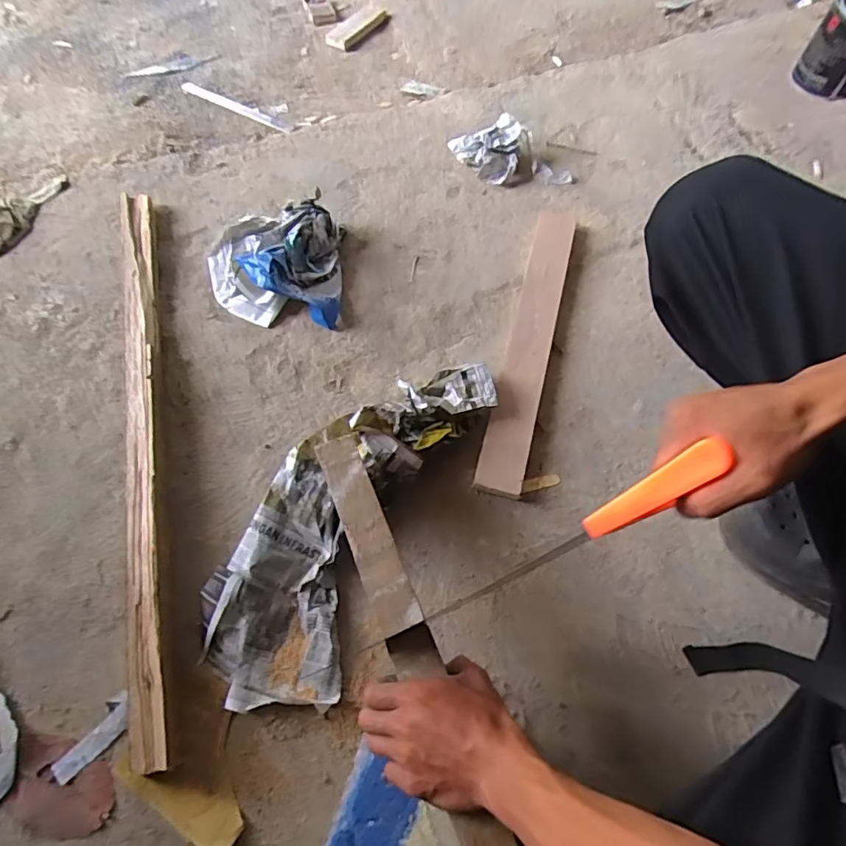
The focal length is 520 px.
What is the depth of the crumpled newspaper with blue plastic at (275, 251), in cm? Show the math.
Edges: (318, 189), (319, 325)
True span ~ 19.8 cm
Span in pixels = sqrt((319 - 318)**2 + (325 - 189)**2) = 136 px
Depth = focal length * true span / span in pixels = 520 * 19.8 / 136 = 75.7 cm
